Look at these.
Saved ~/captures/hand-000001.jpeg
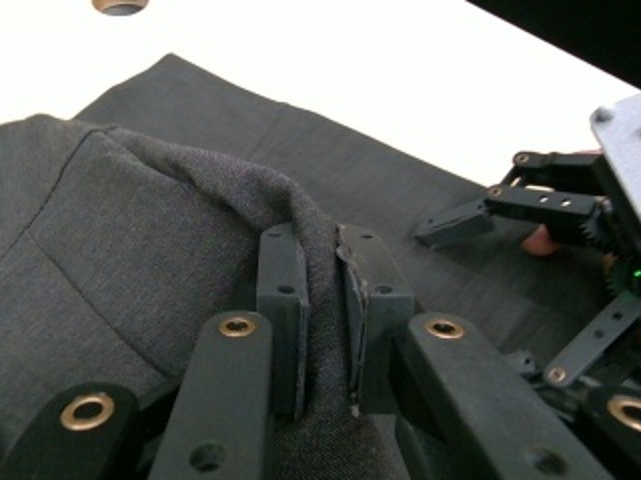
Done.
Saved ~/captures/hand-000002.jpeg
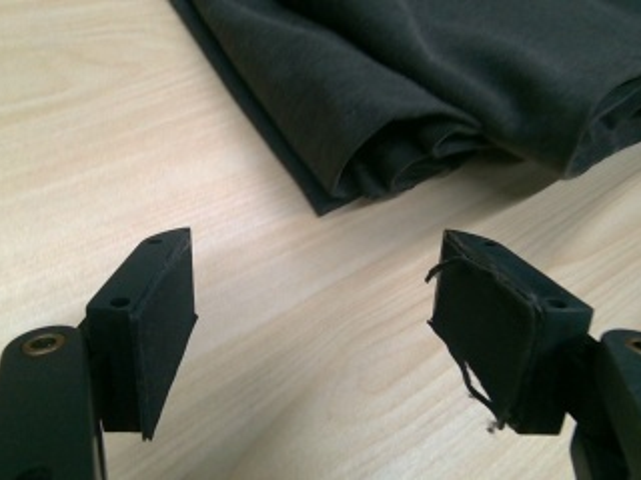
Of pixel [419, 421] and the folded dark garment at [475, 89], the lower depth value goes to pixel [419, 421].
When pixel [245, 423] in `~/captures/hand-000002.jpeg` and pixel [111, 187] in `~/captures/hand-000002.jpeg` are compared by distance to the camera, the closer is pixel [245, 423] in `~/captures/hand-000002.jpeg`.
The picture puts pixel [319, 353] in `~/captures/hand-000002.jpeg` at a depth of 14.2 centimetres.
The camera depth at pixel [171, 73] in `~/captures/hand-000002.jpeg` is 18.7 centimetres.
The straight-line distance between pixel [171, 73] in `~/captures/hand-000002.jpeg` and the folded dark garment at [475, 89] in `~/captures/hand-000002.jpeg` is 12.6 centimetres.
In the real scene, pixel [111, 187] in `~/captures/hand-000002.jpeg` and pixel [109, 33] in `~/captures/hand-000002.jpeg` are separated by 8.7 centimetres, point to point.
